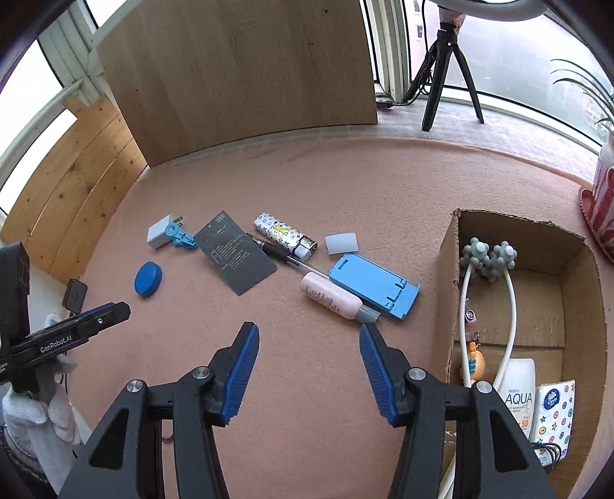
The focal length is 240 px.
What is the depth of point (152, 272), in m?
0.269
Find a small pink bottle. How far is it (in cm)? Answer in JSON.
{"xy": [318, 288], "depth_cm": 19.7}
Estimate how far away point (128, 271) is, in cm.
30.6
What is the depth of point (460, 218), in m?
0.152
